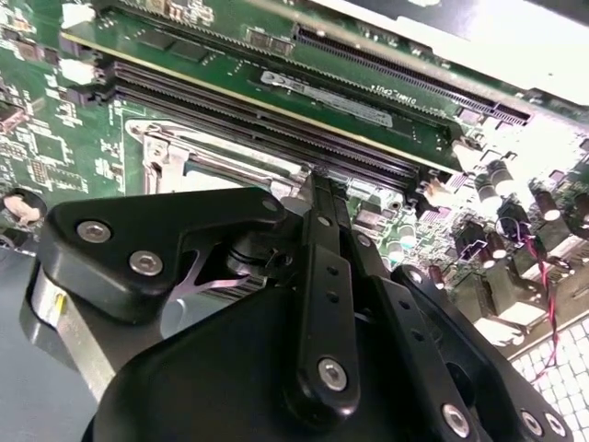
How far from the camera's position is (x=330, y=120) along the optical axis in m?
0.12

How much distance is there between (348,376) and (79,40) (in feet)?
0.39

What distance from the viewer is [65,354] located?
0.08 metres

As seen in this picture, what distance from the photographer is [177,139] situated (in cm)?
16.4

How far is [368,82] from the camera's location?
13.7 centimetres

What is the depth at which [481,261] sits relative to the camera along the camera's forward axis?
17.9 centimetres

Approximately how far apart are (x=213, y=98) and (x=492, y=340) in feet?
0.59

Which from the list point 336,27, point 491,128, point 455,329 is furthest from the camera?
point 491,128

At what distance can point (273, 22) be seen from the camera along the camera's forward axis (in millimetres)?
127

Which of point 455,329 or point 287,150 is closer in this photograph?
point 455,329

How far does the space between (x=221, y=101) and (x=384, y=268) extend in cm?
9.2

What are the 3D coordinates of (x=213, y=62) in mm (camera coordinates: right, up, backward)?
(-27, 53, -122)

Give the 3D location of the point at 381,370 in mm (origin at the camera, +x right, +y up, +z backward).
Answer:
(19, -32, -77)

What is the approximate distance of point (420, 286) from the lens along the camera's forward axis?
0.11 meters

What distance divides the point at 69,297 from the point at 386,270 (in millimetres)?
88

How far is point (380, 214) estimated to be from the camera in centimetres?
17.2

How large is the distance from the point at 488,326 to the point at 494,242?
0.04 meters

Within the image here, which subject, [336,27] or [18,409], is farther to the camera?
[18,409]

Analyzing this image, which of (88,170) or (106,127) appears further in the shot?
(88,170)

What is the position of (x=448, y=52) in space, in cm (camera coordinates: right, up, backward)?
(2.7, 2.9, -6.2)

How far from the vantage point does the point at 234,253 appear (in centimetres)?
10.8

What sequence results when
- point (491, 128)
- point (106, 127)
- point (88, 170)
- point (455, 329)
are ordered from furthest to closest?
point (88, 170) → point (106, 127) → point (491, 128) → point (455, 329)

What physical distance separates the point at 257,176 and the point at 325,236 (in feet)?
0.21
